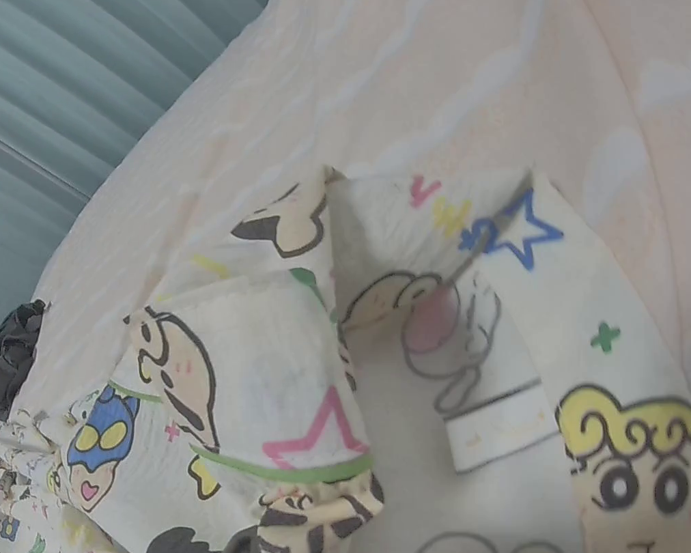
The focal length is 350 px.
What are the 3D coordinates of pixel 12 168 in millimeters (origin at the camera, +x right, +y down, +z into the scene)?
(-1469, -589, 1169)

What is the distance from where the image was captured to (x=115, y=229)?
1.715 feet

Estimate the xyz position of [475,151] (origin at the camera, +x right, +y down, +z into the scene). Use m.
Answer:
(0.051, -0.049, 0.138)

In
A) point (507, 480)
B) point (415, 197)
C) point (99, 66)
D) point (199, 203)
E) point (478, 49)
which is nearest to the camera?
point (507, 480)

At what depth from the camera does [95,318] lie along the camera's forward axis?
34.2 centimetres

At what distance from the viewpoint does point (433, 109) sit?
160 mm

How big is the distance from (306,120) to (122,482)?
24.6 centimetres

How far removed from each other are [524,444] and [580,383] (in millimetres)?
20

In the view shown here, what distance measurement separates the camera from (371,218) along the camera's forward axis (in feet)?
0.332

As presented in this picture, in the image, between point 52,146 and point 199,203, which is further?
point 52,146

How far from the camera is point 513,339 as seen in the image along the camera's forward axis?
3.67 inches

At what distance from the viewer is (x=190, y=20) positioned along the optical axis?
1.151 metres

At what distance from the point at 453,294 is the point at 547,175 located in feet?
0.164

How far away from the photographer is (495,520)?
71 mm

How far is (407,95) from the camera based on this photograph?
17.5 cm

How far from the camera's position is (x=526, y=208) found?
0.103m

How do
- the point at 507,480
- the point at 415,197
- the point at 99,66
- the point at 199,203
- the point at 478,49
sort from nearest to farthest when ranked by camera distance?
the point at 507,480
the point at 415,197
the point at 478,49
the point at 199,203
the point at 99,66

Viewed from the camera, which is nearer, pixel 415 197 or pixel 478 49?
pixel 415 197

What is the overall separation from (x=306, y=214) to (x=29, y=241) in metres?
2.110

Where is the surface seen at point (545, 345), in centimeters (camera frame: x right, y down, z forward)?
(5.1, 1.5, 8.6)

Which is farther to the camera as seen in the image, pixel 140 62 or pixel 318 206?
pixel 140 62

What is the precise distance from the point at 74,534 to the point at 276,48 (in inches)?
19.93

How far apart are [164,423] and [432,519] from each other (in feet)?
0.327
